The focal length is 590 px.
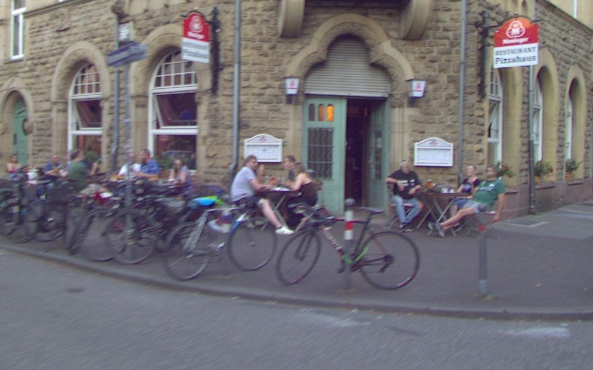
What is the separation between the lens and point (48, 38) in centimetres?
1579

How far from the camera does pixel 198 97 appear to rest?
12.4 metres

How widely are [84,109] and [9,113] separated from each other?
3.50 meters

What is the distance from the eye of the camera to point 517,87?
49.4ft

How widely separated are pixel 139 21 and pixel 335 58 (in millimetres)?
4790

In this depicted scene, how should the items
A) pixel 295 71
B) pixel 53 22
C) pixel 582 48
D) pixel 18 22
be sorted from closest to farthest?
pixel 295 71 < pixel 53 22 < pixel 18 22 < pixel 582 48

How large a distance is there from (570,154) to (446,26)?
33.0ft

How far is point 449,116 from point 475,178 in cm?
143

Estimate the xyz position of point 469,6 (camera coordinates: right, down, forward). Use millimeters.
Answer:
(3411, -3486, 12519)

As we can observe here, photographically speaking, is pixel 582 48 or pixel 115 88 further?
pixel 582 48

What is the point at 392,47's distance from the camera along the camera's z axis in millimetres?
12291

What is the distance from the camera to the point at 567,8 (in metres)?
17.6

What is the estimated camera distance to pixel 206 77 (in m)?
12.3

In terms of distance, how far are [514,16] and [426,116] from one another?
2.56 m

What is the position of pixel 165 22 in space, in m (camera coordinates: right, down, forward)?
(-2.95, -3.57, 12.94)

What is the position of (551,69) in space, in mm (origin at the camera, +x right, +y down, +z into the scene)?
(6708, -3045, 17276)

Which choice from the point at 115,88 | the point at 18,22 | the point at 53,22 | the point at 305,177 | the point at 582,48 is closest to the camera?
the point at 305,177

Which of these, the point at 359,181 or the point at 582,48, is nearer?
the point at 359,181

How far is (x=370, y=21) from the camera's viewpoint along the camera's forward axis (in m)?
12.2

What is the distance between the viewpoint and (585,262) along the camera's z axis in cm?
932

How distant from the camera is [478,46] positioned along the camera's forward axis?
12801 millimetres

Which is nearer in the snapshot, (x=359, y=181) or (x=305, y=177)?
(x=305, y=177)

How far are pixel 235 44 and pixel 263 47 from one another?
62 centimetres
